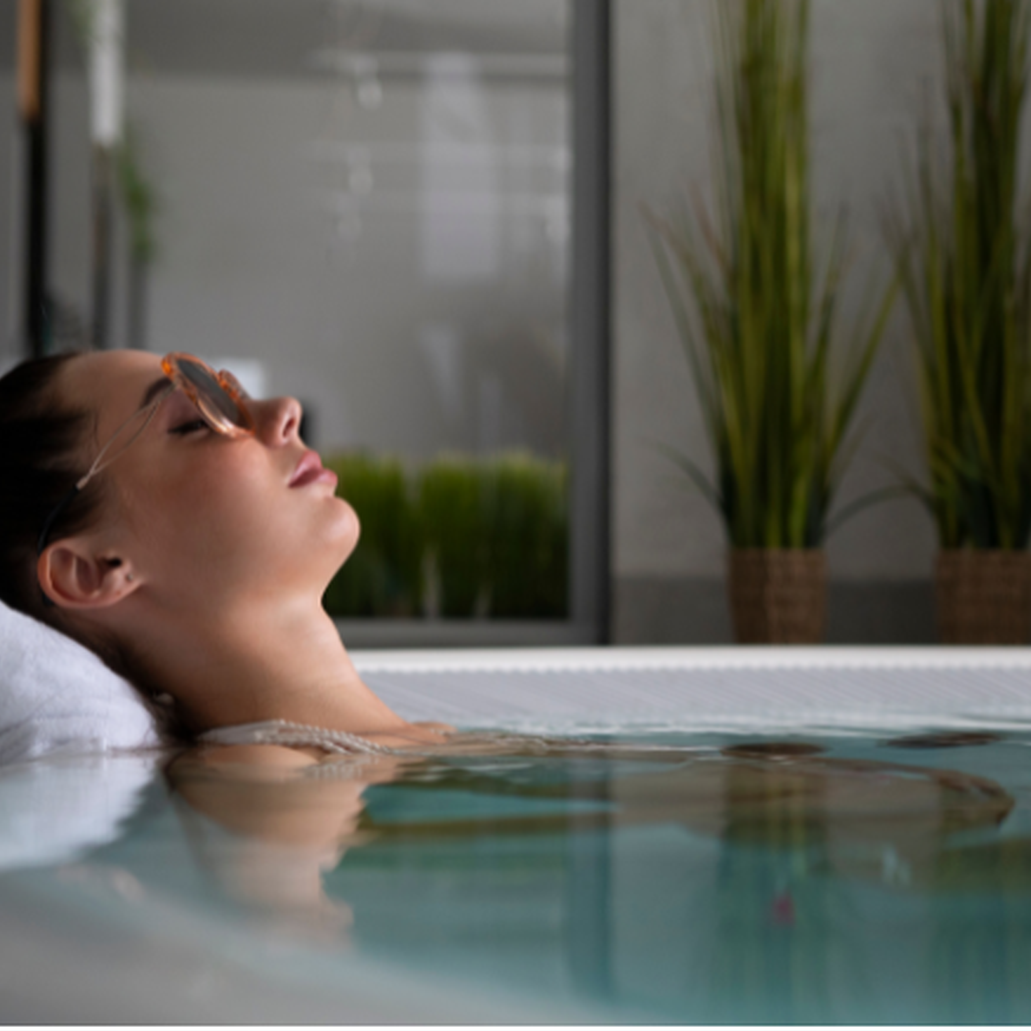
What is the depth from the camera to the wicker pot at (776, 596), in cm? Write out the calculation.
Edges: (728, 596), (827, 596)
Real span parallel to the image plane ~ 19.8 cm
Apparent span = 827 - 728 = 99 px
Focal length ~ 1660 px
Distance = focal length * real span / apparent span = 1660 * 19.8 / 99 = 332.0 cm
